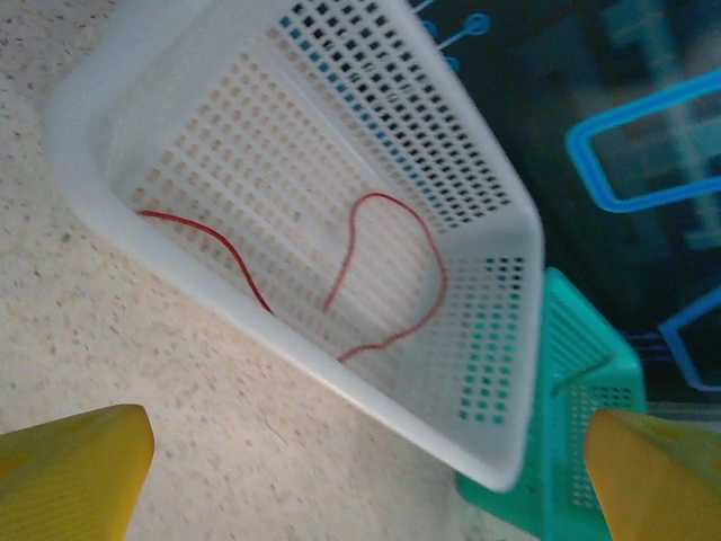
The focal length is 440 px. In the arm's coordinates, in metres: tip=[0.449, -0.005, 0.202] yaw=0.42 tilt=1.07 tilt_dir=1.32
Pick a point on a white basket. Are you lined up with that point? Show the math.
White basket: pixel (249, 117)
Where the gripper would land if lowered vertically: (81, 409)
Gap right in the image ~ 0.072 m
Gap up in the image ~ 0.200 m
Image right, in the arm's axes = (cos(yaw), sin(yaw)) = (cos(0.42), sin(0.42)) = (0.913, 0.408)
Image up, in the arm's axes = (-sin(yaw), cos(yaw)) = (-0.408, 0.913)
Move = gap right * image right + gap up * image up = 0.072 * (0.913, 0.408) + 0.200 * (-0.408, 0.913) = (-0.016, 0.212) m
Goal = tip + move = (0.449, -0.005) + (-0.016, 0.212) = (0.433, 0.207) m
Distance to move = sqrt((-0.016)**2 + 0.212**2) = 0.213 m
Lined up (within 0.02 m)? 0.213 >= 0.02, so no
